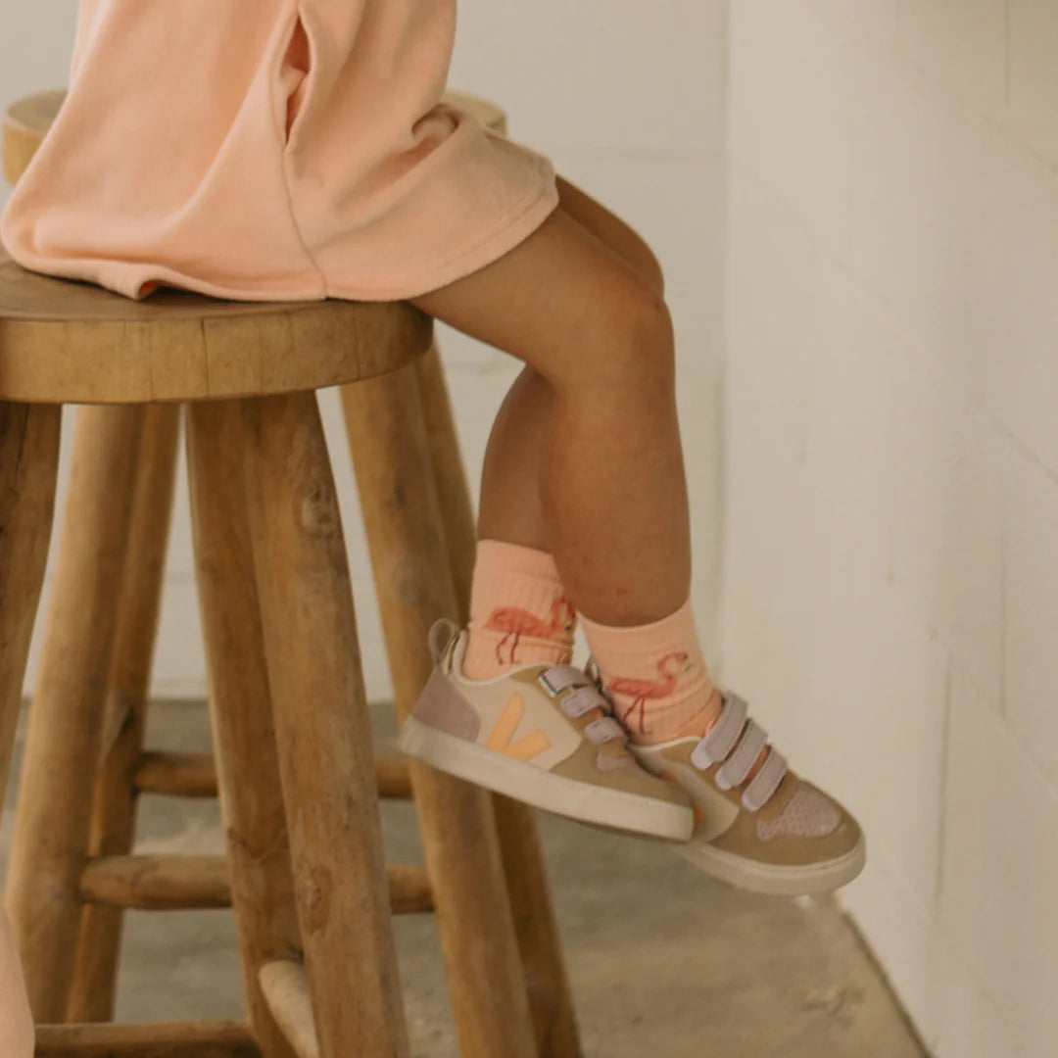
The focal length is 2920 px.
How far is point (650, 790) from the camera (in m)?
1.61
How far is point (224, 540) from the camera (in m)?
1.80
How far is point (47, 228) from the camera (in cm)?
158.7
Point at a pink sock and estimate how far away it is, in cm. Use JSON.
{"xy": [516, 611], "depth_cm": 168.6}
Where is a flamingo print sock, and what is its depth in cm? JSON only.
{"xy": [656, 676], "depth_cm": 166.1}
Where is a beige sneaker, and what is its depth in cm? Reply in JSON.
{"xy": [539, 744], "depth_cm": 163.5}
